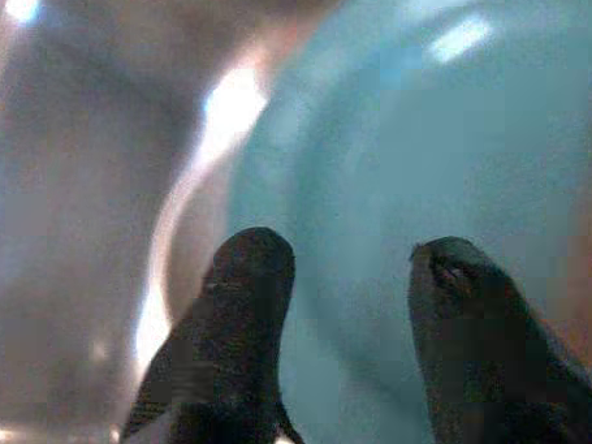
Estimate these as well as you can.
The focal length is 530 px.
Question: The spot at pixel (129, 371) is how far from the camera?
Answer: 0.319 metres

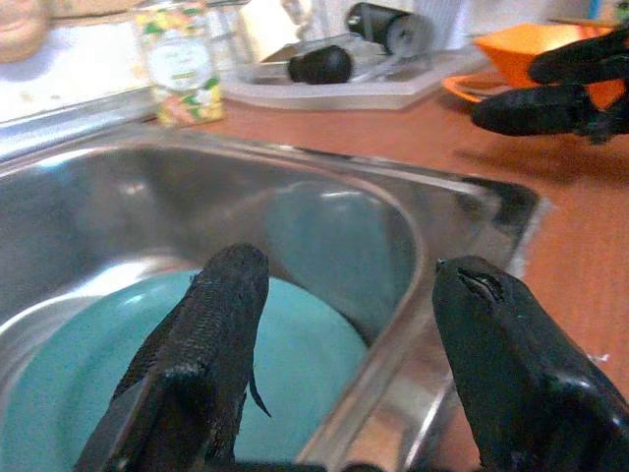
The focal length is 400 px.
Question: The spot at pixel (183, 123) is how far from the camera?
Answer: 0.444 metres

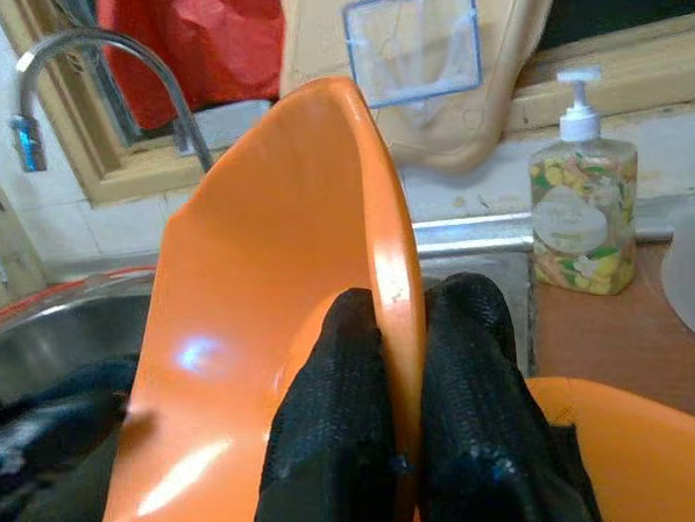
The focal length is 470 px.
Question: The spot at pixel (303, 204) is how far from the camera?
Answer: 0.182 metres

